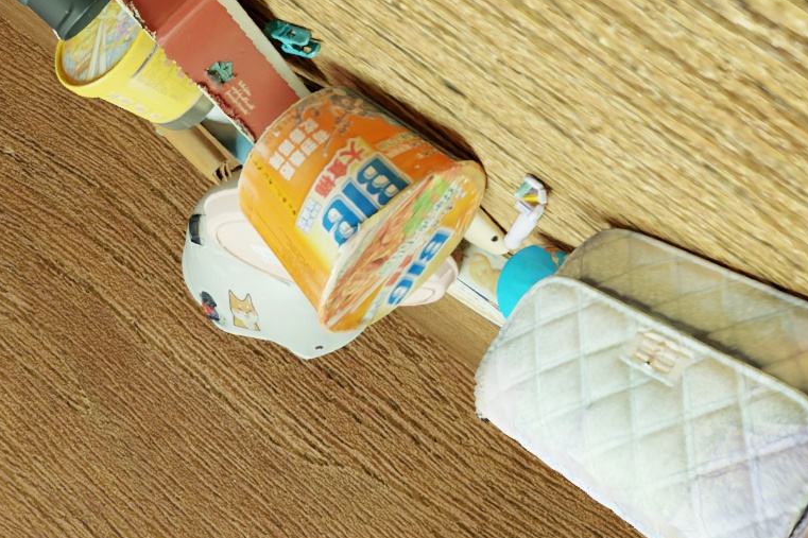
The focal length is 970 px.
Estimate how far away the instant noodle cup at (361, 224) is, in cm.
67.0
